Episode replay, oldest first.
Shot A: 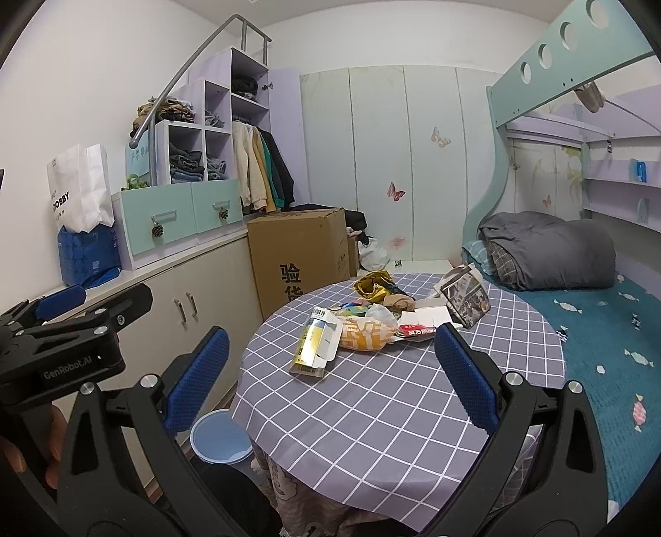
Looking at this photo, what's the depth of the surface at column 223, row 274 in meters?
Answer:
About 1.08 m
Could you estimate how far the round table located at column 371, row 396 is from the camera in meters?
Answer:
About 0.28 m
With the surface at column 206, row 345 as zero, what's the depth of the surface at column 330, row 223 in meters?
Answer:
About 1.05 m
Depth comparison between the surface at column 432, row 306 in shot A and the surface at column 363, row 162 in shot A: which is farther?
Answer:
The surface at column 363, row 162 in shot A
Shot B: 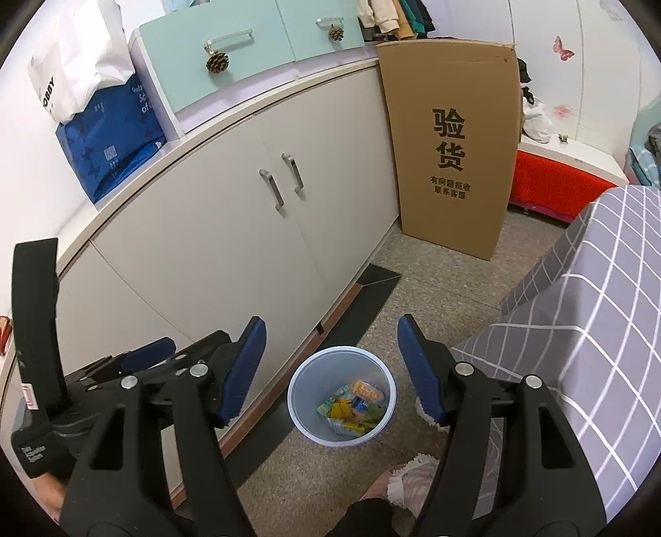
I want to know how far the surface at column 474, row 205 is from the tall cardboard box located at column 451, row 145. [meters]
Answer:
About 0.24 m
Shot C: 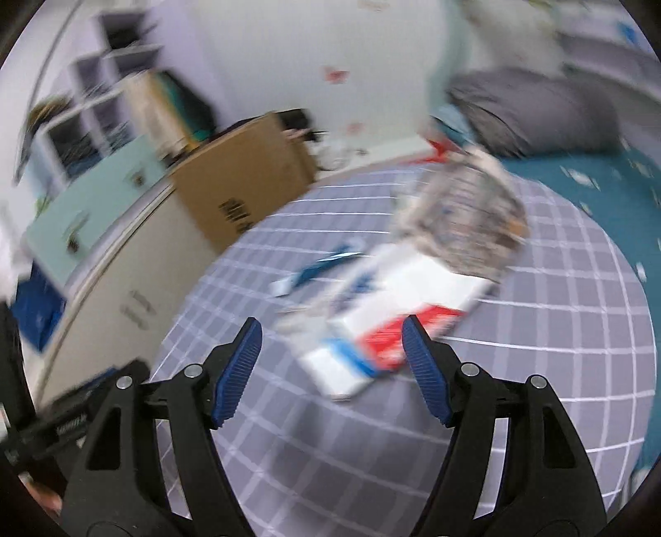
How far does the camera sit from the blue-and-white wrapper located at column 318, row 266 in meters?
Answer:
About 0.27 m
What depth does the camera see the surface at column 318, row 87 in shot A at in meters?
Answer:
About 1.59 m
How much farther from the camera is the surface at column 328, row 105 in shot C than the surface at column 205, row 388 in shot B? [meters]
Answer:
1.22 m
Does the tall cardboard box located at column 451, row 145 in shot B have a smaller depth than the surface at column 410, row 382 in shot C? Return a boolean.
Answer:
False
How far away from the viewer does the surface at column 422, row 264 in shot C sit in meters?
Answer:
About 0.19 m
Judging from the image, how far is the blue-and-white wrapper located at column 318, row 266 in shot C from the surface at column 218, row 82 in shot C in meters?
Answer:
About 1.47 m
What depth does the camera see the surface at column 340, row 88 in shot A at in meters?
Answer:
About 1.56 m
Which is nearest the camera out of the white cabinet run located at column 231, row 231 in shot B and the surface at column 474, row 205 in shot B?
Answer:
The white cabinet run located at column 231, row 231 in shot B
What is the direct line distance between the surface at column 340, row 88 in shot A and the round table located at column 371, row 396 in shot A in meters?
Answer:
About 1.88 m
